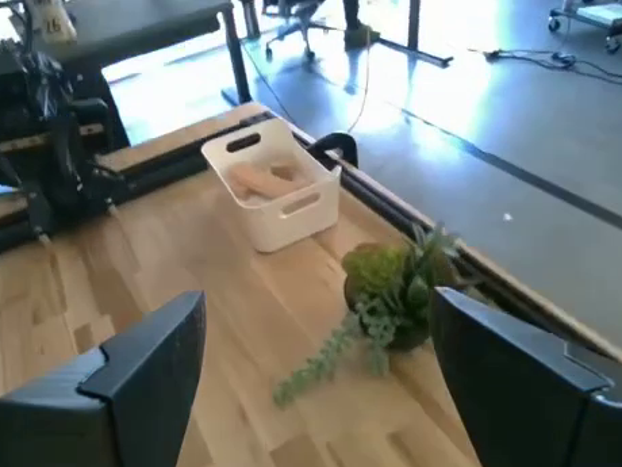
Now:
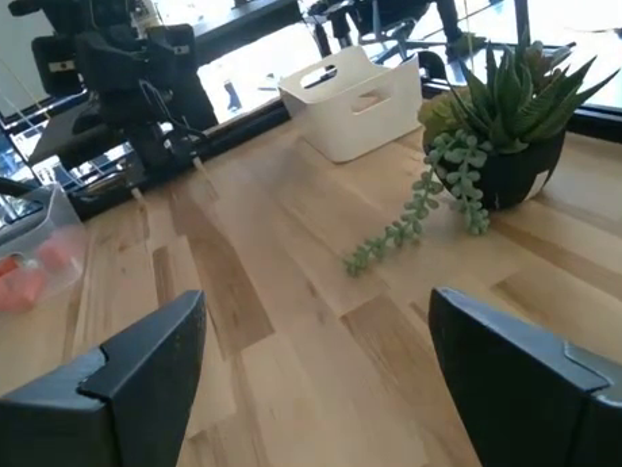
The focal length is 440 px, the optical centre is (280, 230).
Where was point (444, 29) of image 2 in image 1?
[345, 14]
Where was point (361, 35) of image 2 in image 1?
[266, 6]
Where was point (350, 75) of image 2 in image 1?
[274, 145]
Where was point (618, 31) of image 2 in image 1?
[486, 55]
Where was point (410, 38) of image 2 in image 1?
[312, 18]
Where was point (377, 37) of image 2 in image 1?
[281, 12]
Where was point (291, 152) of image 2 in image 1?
[213, 220]
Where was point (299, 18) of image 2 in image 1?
[217, 26]
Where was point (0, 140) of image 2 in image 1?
out of view
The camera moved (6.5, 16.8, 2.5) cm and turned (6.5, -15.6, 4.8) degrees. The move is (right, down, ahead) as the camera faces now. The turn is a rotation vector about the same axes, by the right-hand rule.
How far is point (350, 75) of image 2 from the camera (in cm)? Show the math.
Match in image 1: (274, 145)
Lens distortion: small
Without the rotation = (274, 145) rotated by (-6.5, 15.6, -4.8) degrees = (390, 190)
Shift in y = 190 − 75 = 115 px
Pixels from centre = 190 − 230 = -40 px
Depth = (focal length × move down − pixels from centre × move ahead) / shift = (440 × 16.8 − (-40) × 2.5) / 115 = (7392 − (-100)) / 115 = 7492 / 115 = 65.1 cm
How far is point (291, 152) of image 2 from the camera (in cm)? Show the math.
Match in image 1: (213, 220)
Lens distortion: small
Without the rotation = (213, 220) rotated by (-6.5, 15.6, -4.8) degrees = (335, 271)
Shift in y = 271 − 152 = 119 px
Pixels from centre = 271 − 230 = 41 px
Depth = (focal length × move down − pixels from centre × move ahead) / shift = (440 × 16.8 − 41 × 2.5) / 119 = (7392 − 102.5) / 119 = 7289.5 / 119 = 61.3 cm
